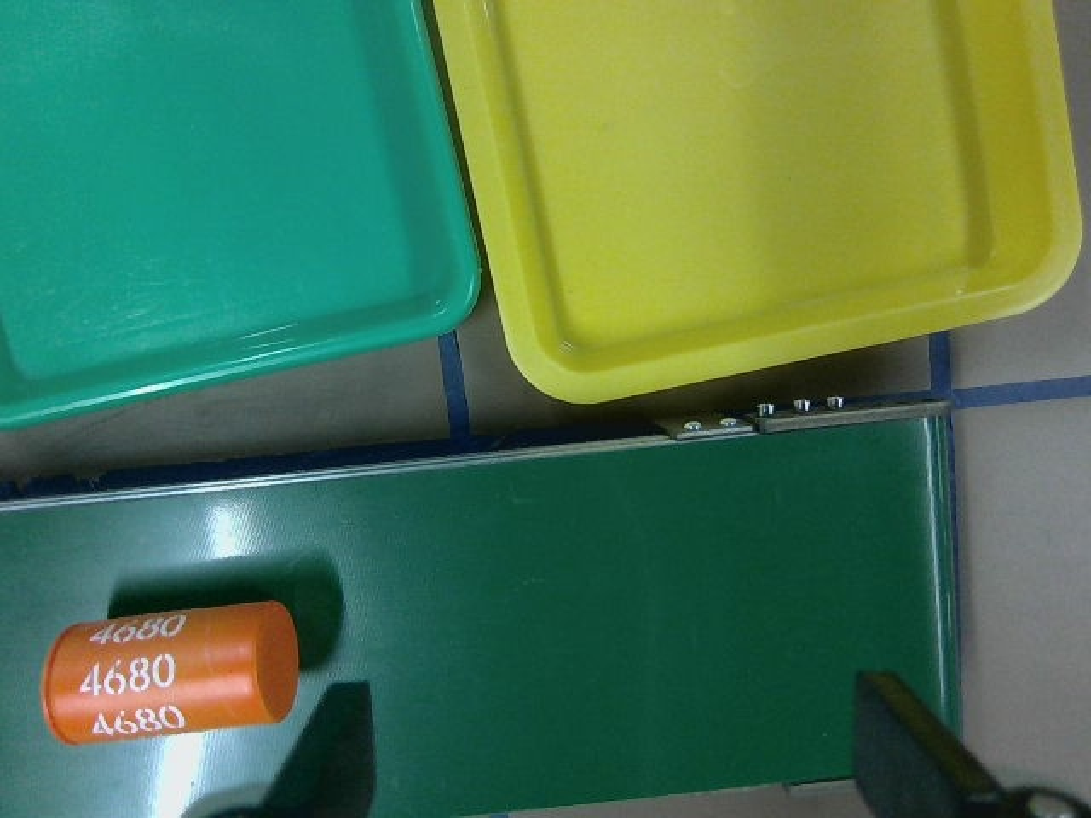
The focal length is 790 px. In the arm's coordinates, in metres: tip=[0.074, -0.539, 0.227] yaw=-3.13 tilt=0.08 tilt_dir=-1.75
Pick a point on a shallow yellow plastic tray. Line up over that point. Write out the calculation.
Shallow yellow plastic tray: pixel (721, 186)
Spot straight below the gripper: (574, 536)
Gap right in the picture ≈ 0.076 m
Gap up in the picture ≈ 0.153 m
Picture right, in the arm's axes = (cos(yaw), sin(yaw)) = (cos(-3.13), sin(-3.13)) = (-1.000, -0.012)
Picture up, in the arm's axes = (-sin(yaw), cos(yaw)) = (0.012, -1.000)
Move = gap right × picture right + gap up × picture up = 0.076 × (-1.000, -0.012) + 0.153 × (0.012, -1.000) = (-0.074, -0.154) m
Goal = tip + move = (0.074, -0.539) + (-0.074, -0.154) = (0.000, -0.693) m
Distance to move = √((-0.074)² + (-0.154)²) = 0.171 m
Lined up before moving (within 0.02 m)? 0.171 ≥ 0.02, so no
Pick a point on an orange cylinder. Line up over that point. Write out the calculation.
Orange cylinder: pixel (202, 668)
Spot straight below the gripper: (574, 536)
Gap right in the picture ≈ -0.145 m
Gap up in the picture ≈ -0.042 m
Picture right, in the arm's axes = (cos(yaw), sin(yaw)) = (cos(-3.13), sin(-3.13)) = (-1.000, -0.012)
Picture up, in the arm's axes = (-sin(yaw), cos(yaw)) = (0.012, -1.000)
Move = gap right × picture right + gap up × picture up = -0.145 × (-1.000, -0.012) + (-0.042) × (0.012, -1.000) = (0.144, 0.044) m
Goal = tip + move = (0.074, -0.539) + (0.144, 0.044) = (0.218, -0.495) m
Distance to move = √(0.144² + 0.044²) = 0.151 m
Lined up before moving (within 0.02 m)? 0.151 ≥ 0.02, so no
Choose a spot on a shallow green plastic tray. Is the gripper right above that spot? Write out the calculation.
Shallow green plastic tray: pixel (232, 203)
Spot straight below the gripper: (574, 536)
Gap right in the picture ≈ -0.154 m
Gap up in the picture ≈ 0.151 m
Picture right, in the arm's axes = (cos(yaw), sin(yaw)) = (cos(-3.13), sin(-3.13)) = (-1.000, -0.012)
Picture up, in the arm's axes = (-sin(yaw), cos(yaw)) = (0.012, -1.000)
Move = gap right × picture right + gap up × picture up = -0.154 × (-1.000, -0.012) + 0.151 × (0.012, -1.000) = (0.156, -0.149) m
Goal = tip + move = (0.074, -0.539) + (0.156, -0.149) = (0.230, -0.688) m
Distance to move = √(0.156² + (-0.149)²) = 0.216 m
Lined up (within 0.02 m)? 0.216 ≥ 0.02, so no
